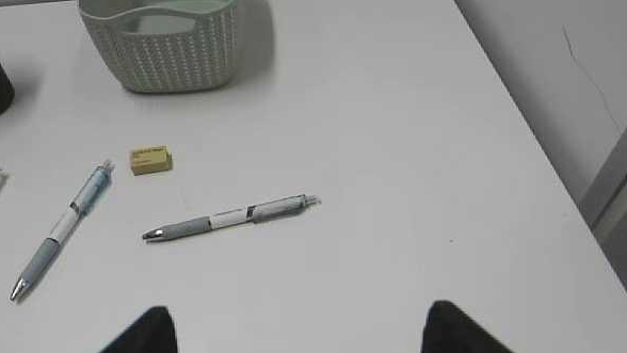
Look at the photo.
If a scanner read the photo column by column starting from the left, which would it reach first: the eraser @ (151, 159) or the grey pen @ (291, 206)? The eraser
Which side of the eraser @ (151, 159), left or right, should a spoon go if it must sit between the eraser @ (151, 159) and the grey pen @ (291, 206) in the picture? Right
